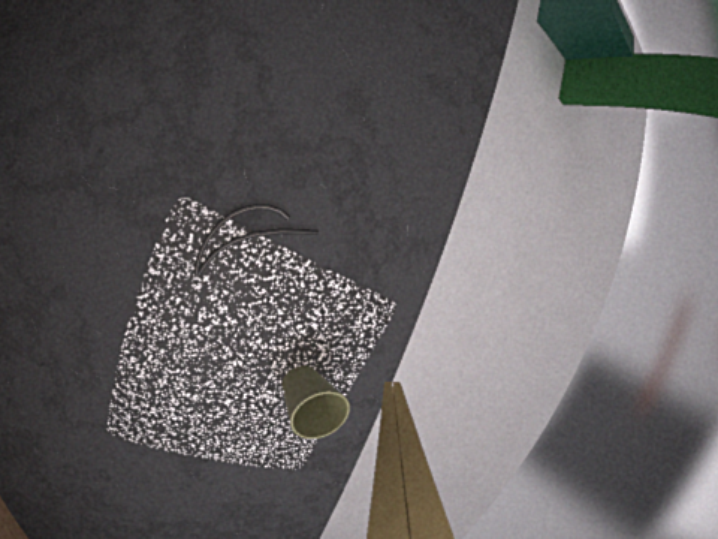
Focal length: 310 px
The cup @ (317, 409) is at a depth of 44.4 centimeters.
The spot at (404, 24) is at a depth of 36.3 centimeters.
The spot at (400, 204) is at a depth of 45.4 centimeters.
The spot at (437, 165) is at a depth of 46.4 centimeters.
